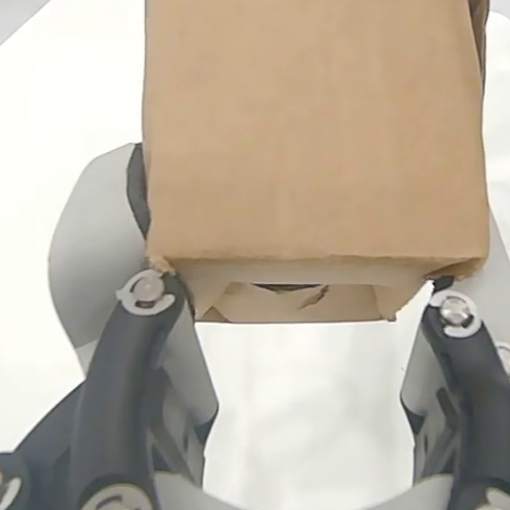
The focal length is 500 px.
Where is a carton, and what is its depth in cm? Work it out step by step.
Location: (310, 104)
Edges: (143, 131), (482, 131)
Apparent span = 482 − 143 = 339 px
Physical span ≈ 7.1 cm
Distance from the camera = focal length × physical span / apparent span = 500 × 7.1 / 339 = 10.5 cm
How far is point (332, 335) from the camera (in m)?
0.340
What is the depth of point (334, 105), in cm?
10.4
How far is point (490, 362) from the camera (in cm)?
8.3
